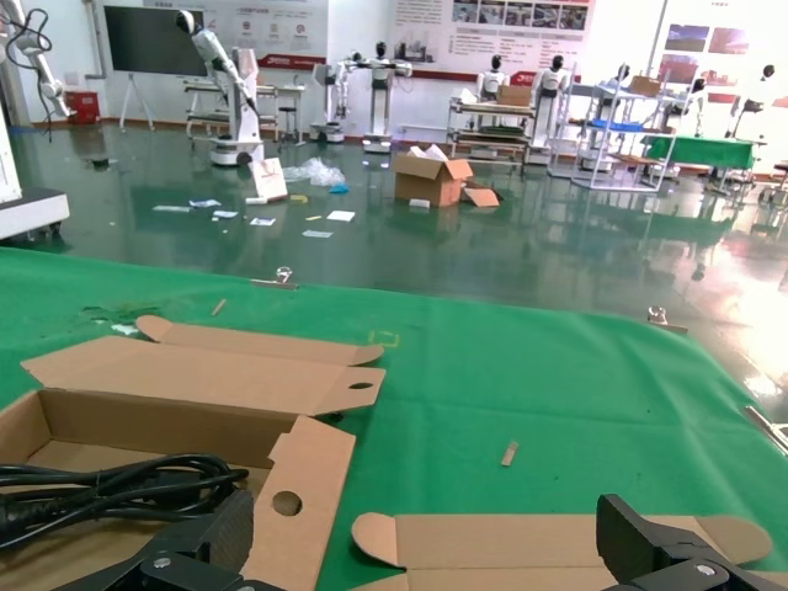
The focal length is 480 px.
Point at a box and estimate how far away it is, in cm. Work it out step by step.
Position in the image: (427, 179)
Opposite edges: (395, 177), (460, 184)
Apparent size = sqrt((460 - 395)^2 + (184 - 177)^2) = 65 px
True size: about 58.5 cm
Distance from the camera = focal length * true size / apparent size = 480 * 58.5 / 65 = 432.0 cm
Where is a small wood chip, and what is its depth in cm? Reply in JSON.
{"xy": [512, 448], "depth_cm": 45.7}
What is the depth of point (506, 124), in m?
5.659
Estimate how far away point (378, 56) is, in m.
5.866
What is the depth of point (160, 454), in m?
0.413
